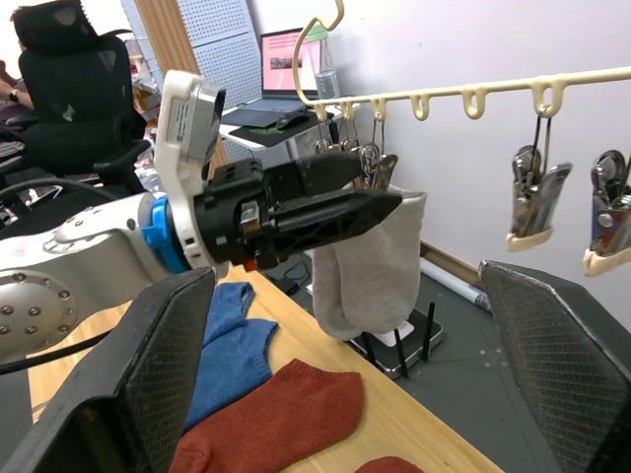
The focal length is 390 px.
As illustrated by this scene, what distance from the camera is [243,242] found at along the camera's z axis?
0.215 m

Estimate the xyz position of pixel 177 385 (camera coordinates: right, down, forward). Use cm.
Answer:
(-2.8, 3.0, 7.6)

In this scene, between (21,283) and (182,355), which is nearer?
(182,355)

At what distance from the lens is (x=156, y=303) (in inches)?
2.99

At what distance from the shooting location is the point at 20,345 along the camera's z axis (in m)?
0.214

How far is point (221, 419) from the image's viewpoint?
13.77 inches

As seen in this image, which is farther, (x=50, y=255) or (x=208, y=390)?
(x=208, y=390)

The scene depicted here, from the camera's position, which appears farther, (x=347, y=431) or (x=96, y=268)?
(x=347, y=431)

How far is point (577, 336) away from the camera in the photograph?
2.62 inches

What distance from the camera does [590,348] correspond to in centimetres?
6.4

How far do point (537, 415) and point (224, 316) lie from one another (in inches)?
16.67

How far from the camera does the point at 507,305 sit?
0.303ft

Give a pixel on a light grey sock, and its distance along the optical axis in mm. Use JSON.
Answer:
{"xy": [370, 271], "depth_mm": 322}

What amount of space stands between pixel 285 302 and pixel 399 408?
0.197 metres

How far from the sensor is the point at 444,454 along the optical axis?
30.1cm

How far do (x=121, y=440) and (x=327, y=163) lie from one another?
22.2 centimetres

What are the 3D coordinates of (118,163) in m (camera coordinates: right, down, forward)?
(-0.665, -0.238, 1.288)

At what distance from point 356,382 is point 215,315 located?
207mm
